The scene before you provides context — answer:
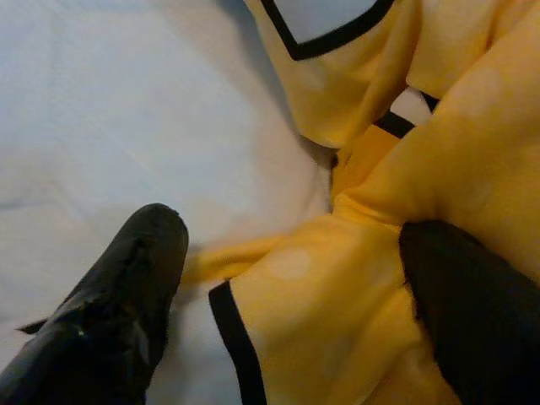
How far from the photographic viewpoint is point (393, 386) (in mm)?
95

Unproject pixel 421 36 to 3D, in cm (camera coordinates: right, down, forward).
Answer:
(4.6, -5.0, 10.3)

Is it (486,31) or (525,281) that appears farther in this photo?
(486,31)

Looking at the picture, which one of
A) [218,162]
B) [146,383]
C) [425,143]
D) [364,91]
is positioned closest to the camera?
[146,383]

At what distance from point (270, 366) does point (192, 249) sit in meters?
0.062

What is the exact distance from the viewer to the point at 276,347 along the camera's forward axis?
8.6 cm

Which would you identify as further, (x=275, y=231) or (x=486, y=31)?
(x=275, y=231)

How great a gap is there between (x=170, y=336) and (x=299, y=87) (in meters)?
0.099

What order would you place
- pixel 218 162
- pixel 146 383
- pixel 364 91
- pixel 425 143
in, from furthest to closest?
pixel 218 162
pixel 364 91
pixel 425 143
pixel 146 383

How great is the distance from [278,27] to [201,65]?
0.193ft

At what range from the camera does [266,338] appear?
85 millimetres

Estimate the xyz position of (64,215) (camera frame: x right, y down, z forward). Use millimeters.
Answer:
(-82, 6, 136)

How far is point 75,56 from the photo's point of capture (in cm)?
16.3

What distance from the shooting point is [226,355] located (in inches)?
3.53

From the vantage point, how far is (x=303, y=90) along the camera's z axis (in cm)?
13.4

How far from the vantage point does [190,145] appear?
0.152 meters

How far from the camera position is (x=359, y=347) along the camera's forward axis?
0.093 m

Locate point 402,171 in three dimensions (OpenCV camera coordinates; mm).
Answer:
(37, -8, 95)

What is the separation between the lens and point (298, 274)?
90 mm

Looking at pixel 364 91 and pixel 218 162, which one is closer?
pixel 364 91

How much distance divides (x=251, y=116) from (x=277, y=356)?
0.360ft

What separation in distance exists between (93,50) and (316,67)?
4.48 inches

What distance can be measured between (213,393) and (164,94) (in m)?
0.127
